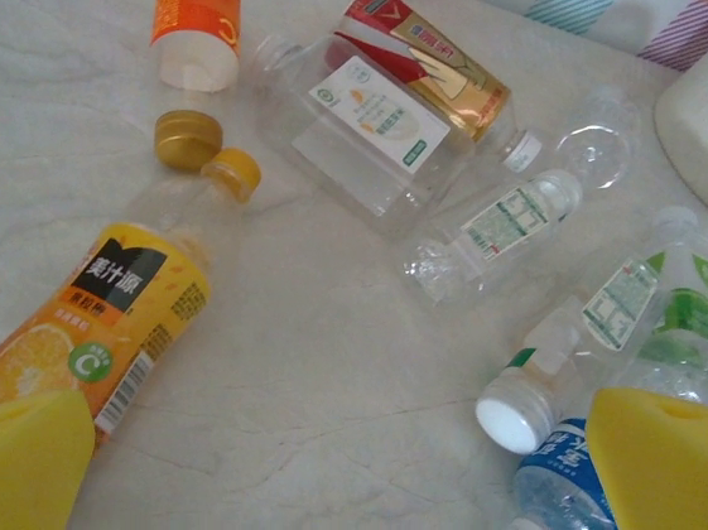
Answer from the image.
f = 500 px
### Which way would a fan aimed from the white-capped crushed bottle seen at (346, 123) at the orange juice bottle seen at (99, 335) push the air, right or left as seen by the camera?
left

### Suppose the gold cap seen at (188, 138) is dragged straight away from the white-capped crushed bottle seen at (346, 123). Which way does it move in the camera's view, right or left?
left

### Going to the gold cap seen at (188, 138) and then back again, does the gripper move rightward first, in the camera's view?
no

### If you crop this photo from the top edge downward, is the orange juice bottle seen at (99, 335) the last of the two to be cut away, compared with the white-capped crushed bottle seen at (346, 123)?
yes

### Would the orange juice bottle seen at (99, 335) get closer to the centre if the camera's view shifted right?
no

